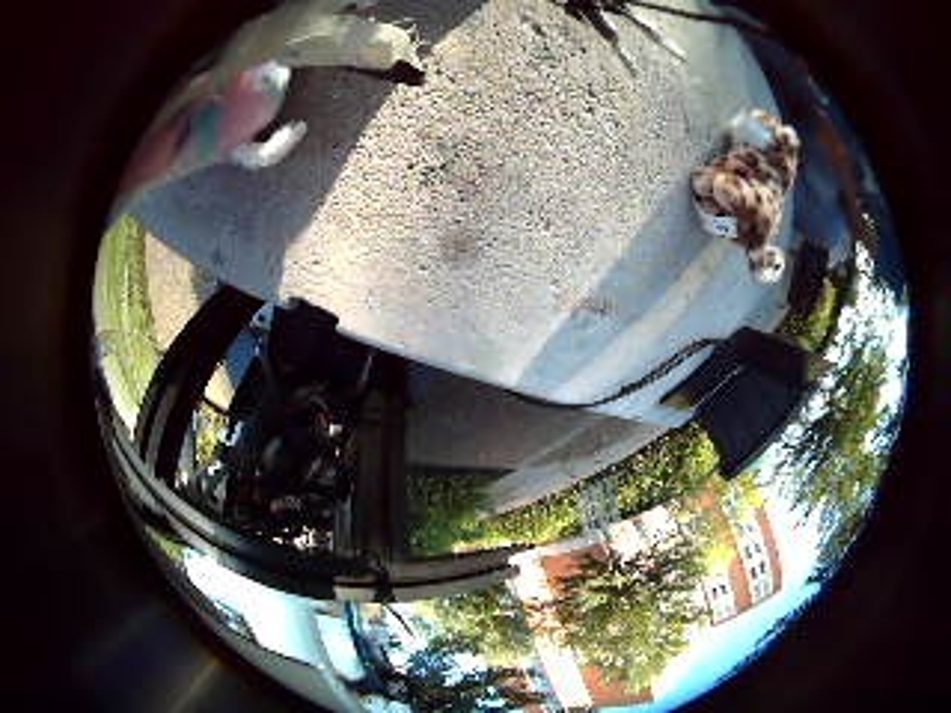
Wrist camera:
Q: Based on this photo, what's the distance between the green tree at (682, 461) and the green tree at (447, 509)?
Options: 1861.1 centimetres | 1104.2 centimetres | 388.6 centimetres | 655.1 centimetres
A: 388.6 centimetres
